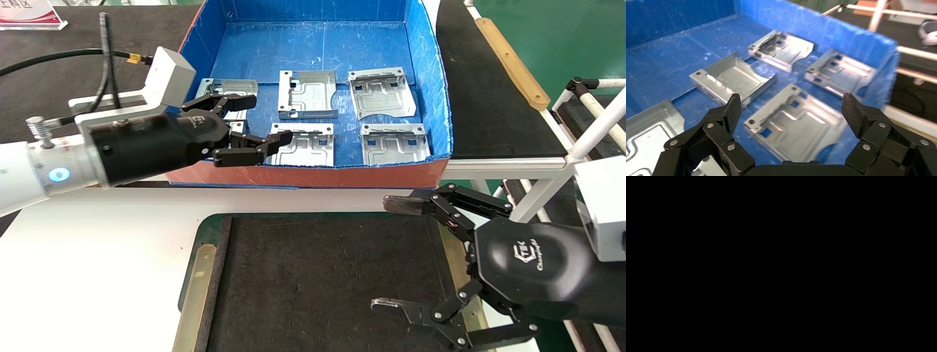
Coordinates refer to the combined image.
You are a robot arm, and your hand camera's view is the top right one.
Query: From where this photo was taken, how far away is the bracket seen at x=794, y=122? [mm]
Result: Around 250 mm.
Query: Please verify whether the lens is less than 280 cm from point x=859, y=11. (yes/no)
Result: Yes.
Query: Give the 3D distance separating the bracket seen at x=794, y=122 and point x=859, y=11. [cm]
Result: Around 150.0 cm.
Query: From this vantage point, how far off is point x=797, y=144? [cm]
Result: Around 22.5 cm.
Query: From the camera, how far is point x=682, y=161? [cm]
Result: Around 8.4 cm.
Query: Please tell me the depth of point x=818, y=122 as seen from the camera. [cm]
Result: Around 25.2 cm.
